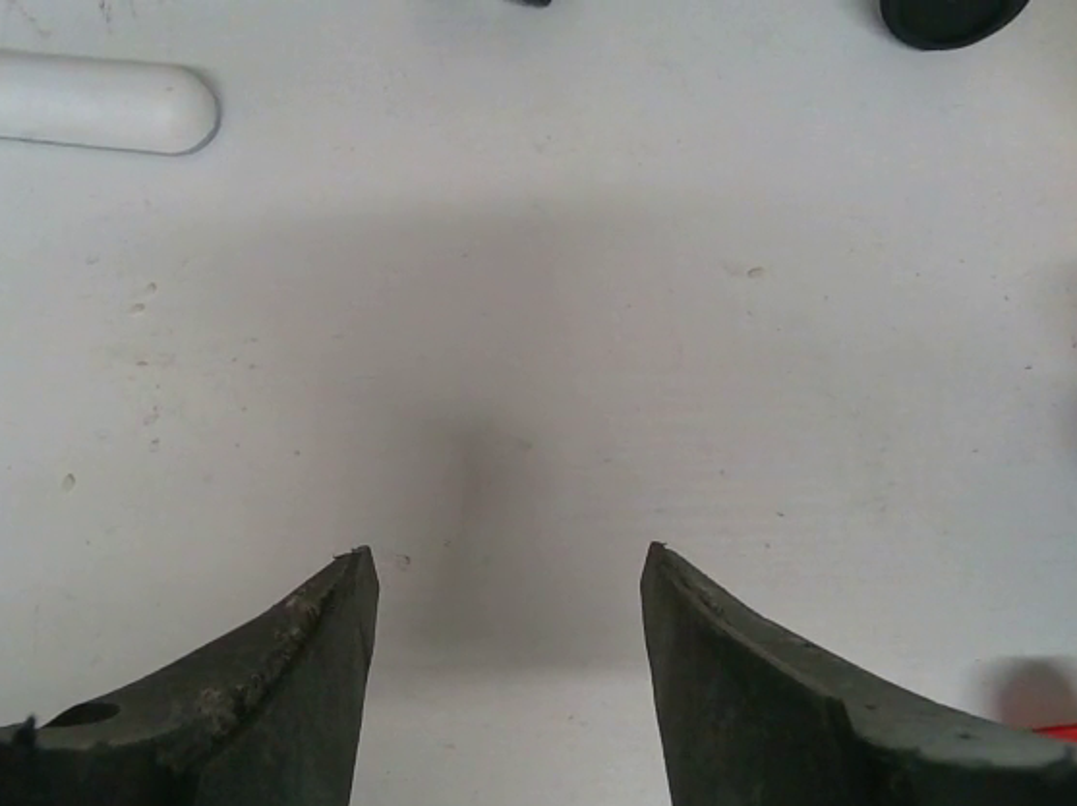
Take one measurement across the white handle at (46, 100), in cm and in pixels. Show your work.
Physical span ≈ 2.5 cm
Edges: (43, 140), (51, 57)
Span in the image = sqrt((51 - 43)^2 + (140 - 57)^2) = 83 px
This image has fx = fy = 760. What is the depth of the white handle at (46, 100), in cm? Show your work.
Depth = focal length * physical span / span in the image = 760 * 2.5 / 83 = 22.9 cm
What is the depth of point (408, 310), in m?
0.215
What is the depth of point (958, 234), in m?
0.206
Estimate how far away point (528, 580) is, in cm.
19.9
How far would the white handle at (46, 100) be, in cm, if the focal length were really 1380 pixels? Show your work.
Depth = focal length * physical span / span in the image = 1380 * 2.5 / 83 = 41.6 cm
